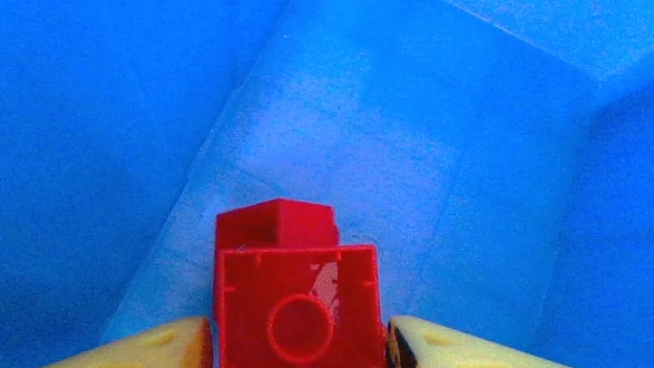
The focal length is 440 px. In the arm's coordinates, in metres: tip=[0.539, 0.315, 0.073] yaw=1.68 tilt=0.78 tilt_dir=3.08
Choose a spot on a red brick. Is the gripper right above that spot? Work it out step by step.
Red brick: at (296, 296)
Where the gripper would land: (299, 339)
Error right in the image: about -0.002 m
Error up in the image: about 0.008 m
Image right, in the arm's axes = (cos(yaw), sin(yaw)) = (cos(1.68), sin(1.68)) = (-0.109, 0.994)
Image up, in the arm's axes = (-sin(yaw), cos(yaw)) = (-0.994, -0.109)
Move = error right * image right + error up * image up = -0.002 * (-0.109, 0.994) + 0.008 * (-0.994, -0.109) = (-0.008, -0.003) m
Goal = tip + move = (0.539, 0.315) + (-0.008, -0.003) = (0.531, 0.312) m
Length of the move = sqrt((-0.008)^2 + (-0.003)^2) = 0.009 m
Lined up (within 0.02 m)? 0.009 < 0.02, so yes
